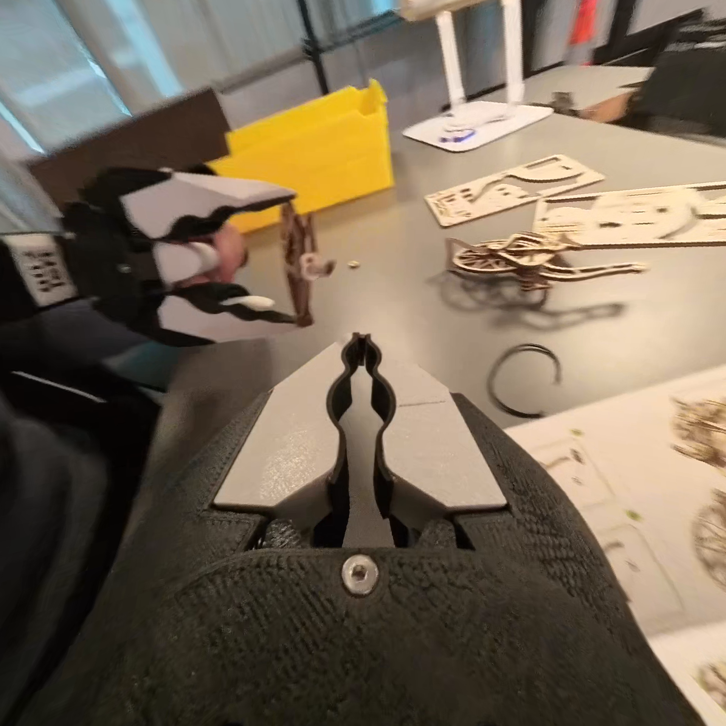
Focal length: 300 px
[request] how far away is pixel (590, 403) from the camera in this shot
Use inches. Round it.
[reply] 7
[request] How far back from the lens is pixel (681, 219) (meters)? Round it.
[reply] 0.24
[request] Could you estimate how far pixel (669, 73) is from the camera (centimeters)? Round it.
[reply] 41
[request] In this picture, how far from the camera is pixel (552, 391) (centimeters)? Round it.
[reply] 18
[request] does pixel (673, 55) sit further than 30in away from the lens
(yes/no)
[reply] no
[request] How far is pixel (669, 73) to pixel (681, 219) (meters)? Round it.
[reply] 0.36
